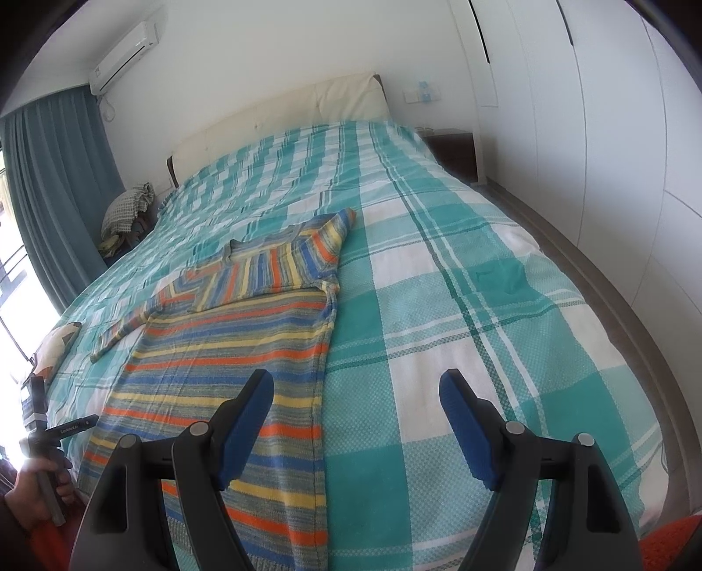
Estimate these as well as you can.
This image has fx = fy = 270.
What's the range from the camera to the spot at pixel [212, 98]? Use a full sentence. In camera coordinates, the spot at pixel [212, 98] has a depth of 137.4 cm.
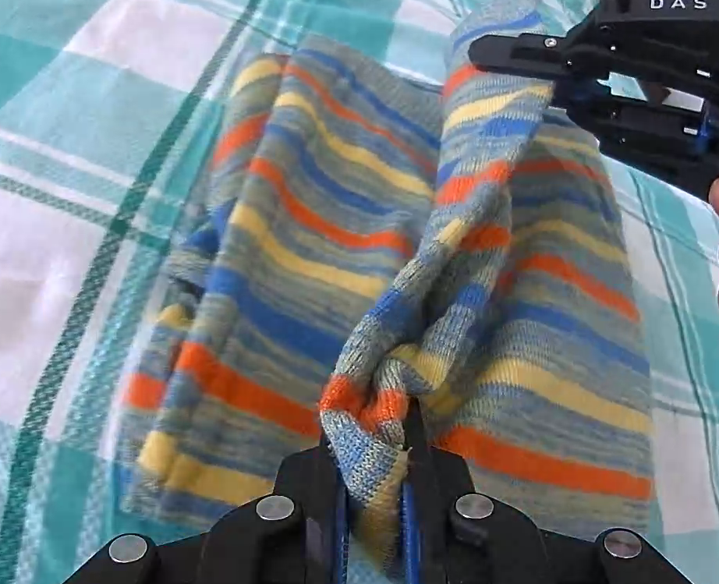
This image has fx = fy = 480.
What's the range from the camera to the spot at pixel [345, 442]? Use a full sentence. In camera coordinates, the spot at pixel [345, 442] has a depth of 10.0 cm.
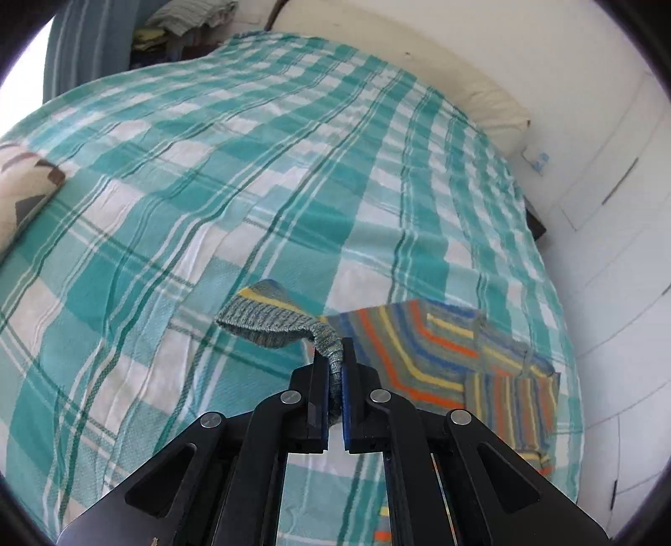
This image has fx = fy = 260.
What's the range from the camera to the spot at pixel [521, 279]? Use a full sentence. In camera coordinates, the spot at pixel [521, 279] has a depth of 51.7 cm.
